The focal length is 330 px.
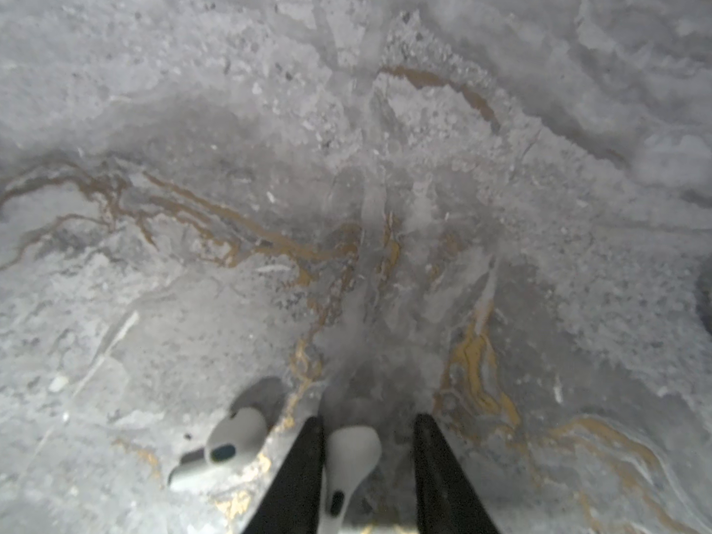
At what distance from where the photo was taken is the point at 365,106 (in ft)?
0.316

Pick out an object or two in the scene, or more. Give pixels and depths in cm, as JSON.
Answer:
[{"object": "grey marble table", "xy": [578, 166], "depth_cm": 9.4}, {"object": "white stemmed earbud", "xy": [352, 451], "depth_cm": 9.3}]

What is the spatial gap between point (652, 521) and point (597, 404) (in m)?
0.036

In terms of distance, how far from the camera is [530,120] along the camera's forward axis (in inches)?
3.72

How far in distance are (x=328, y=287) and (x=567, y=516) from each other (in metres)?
0.096

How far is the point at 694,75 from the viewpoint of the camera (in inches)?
3.60

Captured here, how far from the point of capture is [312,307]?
0.100 meters

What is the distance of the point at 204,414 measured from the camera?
103mm

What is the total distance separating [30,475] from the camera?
10.6 cm

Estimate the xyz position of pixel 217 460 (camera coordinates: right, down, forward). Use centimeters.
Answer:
(-3.4, 4.5, 8.6)

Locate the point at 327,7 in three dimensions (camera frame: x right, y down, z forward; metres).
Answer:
(-0.009, -0.074, 0.096)

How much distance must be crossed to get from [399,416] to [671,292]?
89mm

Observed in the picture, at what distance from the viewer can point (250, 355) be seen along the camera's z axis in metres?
0.101

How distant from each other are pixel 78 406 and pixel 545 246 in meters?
0.147

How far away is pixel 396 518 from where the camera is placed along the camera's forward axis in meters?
0.102
